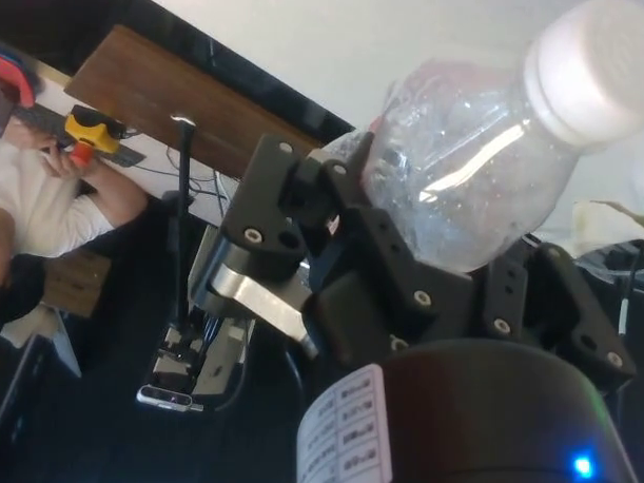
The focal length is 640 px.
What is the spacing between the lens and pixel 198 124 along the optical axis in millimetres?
1050

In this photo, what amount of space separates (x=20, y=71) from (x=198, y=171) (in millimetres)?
402

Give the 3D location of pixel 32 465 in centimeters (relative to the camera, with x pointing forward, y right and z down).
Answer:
(357.6, -161.4, 124.9)

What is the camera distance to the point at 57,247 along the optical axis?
6.072ft

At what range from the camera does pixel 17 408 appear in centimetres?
367.9

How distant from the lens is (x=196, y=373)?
1077 mm

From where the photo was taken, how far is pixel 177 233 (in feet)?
3.538

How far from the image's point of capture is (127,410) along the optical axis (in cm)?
311.1

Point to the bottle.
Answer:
(477, 168)

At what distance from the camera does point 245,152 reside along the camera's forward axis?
1.107m

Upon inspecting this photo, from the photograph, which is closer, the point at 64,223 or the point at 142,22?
the point at 142,22

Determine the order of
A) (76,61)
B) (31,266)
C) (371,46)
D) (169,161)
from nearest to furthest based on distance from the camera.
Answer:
(371,46) → (76,61) → (169,161) → (31,266)

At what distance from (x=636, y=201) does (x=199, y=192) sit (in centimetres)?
109.3

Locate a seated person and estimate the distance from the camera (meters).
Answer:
(25,190), 1.767 meters

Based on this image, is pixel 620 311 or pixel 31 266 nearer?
pixel 620 311

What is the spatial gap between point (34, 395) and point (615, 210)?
3.697 m

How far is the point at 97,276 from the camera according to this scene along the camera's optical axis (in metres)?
3.320

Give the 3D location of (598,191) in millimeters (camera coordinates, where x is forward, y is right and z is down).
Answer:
(694, 296, -54)

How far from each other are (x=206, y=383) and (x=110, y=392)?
1834mm
